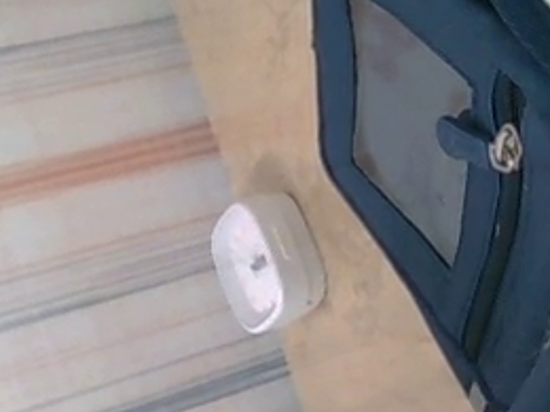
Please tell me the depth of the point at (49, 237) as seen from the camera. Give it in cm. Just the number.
73.2

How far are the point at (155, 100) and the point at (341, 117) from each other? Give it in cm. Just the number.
46.1

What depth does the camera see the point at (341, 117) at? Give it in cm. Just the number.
34.9

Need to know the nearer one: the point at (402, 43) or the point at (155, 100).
point at (402, 43)

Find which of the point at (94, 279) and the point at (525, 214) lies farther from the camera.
point at (94, 279)

